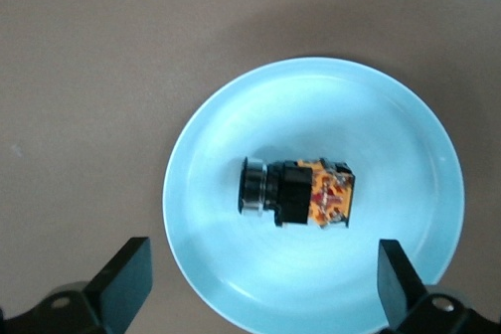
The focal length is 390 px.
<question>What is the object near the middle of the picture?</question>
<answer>It looks like a black and orange electrical part, possibly a push-button switch.</answer>
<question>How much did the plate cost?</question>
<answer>Can't tell from the photo.</answer>
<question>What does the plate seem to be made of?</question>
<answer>Probably plastic.</answer>
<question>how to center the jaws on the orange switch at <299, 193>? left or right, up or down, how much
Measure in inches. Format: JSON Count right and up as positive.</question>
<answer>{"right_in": 0.7, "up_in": 0.5}</answer>
